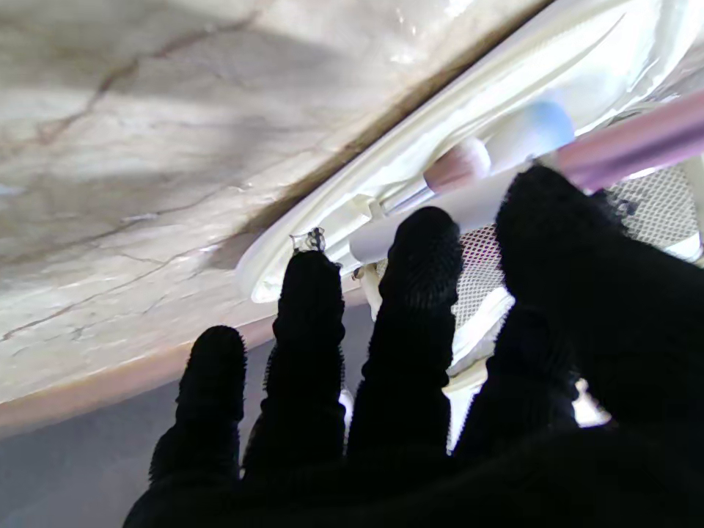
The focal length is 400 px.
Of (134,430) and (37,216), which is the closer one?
(37,216)

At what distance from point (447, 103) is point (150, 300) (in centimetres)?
19.3

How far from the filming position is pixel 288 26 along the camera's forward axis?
8.6 centimetres

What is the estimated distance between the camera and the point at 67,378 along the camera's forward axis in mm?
349

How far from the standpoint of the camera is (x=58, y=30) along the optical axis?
0.069m

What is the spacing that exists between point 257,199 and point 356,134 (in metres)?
0.048

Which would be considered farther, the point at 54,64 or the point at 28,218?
the point at 28,218

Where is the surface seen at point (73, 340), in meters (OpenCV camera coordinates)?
(-0.175, 0.048, 0.254)

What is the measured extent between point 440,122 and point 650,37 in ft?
0.311

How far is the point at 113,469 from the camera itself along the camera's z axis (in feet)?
1.213

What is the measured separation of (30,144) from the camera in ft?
0.297

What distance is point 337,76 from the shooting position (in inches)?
4.27

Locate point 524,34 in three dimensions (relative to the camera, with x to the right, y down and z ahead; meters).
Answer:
(0.052, -0.070, 0.119)

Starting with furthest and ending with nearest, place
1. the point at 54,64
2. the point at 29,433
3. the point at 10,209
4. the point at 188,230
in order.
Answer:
1. the point at 29,433
2. the point at 188,230
3. the point at 10,209
4. the point at 54,64

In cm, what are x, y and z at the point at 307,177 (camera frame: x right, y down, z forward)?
(-1.8, -3.5, 16.2)

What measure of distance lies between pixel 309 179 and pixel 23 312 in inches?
5.52

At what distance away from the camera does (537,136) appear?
171 mm

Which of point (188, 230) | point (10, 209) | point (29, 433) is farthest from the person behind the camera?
point (29, 433)

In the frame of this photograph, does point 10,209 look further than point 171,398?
No

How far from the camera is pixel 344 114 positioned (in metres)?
0.127

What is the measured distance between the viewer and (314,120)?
12.4 cm
